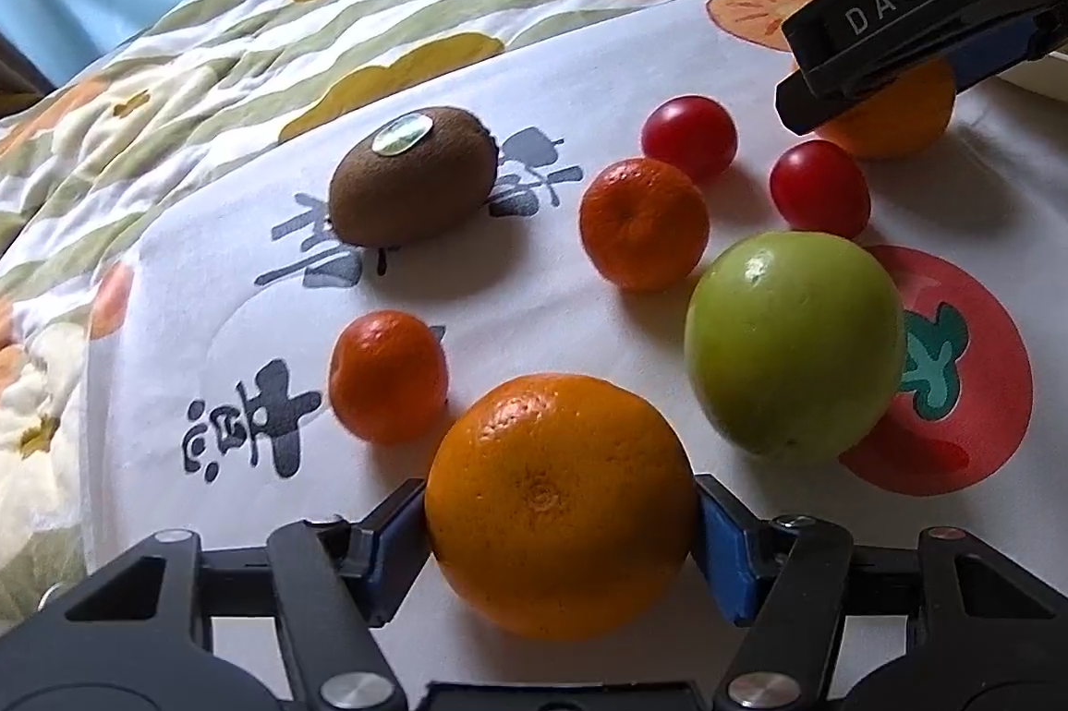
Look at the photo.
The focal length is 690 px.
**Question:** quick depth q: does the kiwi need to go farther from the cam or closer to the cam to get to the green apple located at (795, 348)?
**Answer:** closer

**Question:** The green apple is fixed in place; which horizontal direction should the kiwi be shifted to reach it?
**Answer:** right

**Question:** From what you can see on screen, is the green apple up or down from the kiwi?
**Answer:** down

